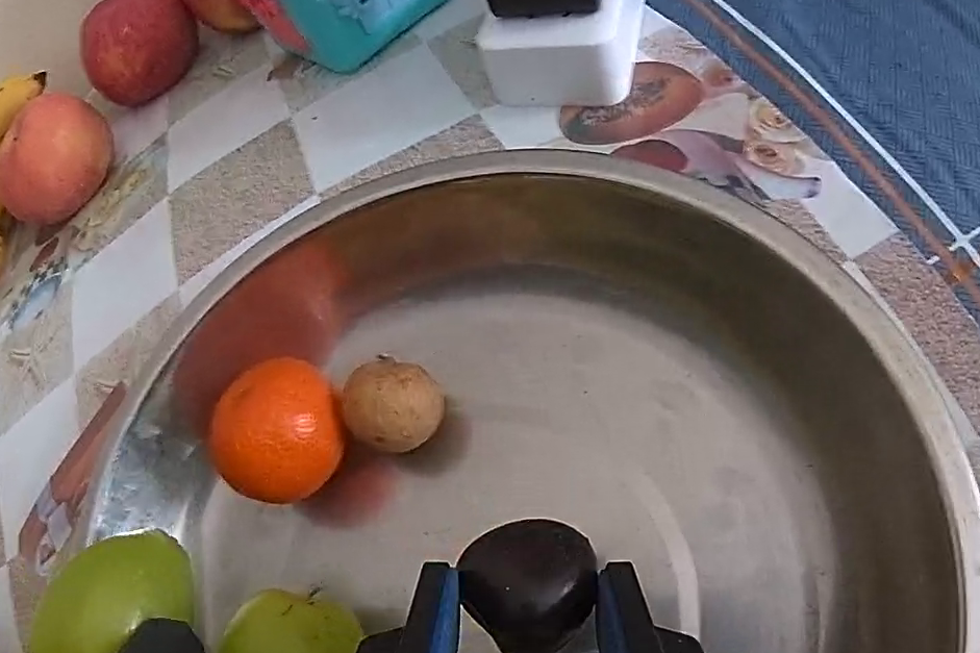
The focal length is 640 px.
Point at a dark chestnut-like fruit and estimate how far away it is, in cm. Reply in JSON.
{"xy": [529, 604], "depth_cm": 11.6}
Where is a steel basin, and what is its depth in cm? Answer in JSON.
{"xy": [918, 453], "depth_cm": 11.2}
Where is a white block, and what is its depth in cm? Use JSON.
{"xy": [569, 52], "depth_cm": 18.4}
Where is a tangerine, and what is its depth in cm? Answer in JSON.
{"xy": [277, 429], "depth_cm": 15.4}
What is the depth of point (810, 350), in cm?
13.5
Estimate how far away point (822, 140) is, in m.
0.176
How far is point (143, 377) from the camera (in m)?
0.171
